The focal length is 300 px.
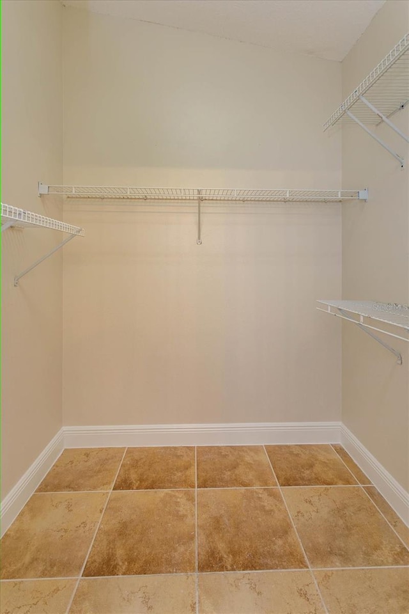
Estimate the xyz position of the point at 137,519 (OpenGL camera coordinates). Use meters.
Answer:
(-0.32, -1.01, -1.41)

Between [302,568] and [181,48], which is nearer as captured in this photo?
[302,568]

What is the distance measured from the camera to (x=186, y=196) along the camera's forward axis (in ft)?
6.15

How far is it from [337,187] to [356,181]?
0.17 m

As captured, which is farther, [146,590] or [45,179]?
[45,179]

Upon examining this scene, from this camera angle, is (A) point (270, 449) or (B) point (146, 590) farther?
(A) point (270, 449)

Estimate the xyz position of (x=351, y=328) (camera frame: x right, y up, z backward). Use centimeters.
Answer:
(94, -14, -191)

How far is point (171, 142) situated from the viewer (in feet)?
6.34

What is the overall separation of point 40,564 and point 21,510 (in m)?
0.37

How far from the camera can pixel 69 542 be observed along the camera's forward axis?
1290 millimetres

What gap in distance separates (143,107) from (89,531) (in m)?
2.37

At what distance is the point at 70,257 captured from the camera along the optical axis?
1.95 meters

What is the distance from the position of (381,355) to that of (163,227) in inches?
59.2

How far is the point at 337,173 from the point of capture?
199 centimetres

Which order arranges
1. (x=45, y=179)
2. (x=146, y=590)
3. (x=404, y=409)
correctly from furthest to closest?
(x=45, y=179)
(x=404, y=409)
(x=146, y=590)

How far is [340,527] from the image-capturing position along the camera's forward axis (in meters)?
1.37

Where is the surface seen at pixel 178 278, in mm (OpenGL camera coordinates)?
(-173, 190, -1988)

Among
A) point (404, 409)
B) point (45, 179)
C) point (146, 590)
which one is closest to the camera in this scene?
point (146, 590)

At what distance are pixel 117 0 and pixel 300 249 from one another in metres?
1.84

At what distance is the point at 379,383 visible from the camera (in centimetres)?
163

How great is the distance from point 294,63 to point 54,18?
1.49 metres

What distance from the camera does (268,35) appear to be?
1.82m

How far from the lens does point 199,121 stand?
194 centimetres
